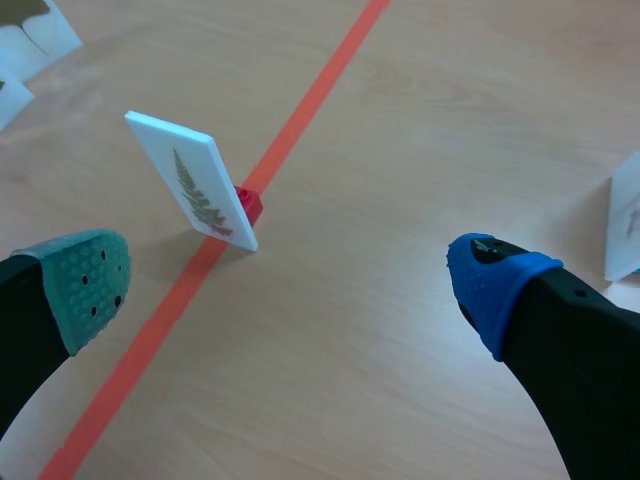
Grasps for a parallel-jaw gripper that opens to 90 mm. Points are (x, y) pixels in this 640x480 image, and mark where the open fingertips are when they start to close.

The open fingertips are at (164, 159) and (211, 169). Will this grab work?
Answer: No

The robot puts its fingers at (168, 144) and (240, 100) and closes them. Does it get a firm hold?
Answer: No

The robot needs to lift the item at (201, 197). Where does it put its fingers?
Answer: [[159, 194], [213, 133]]

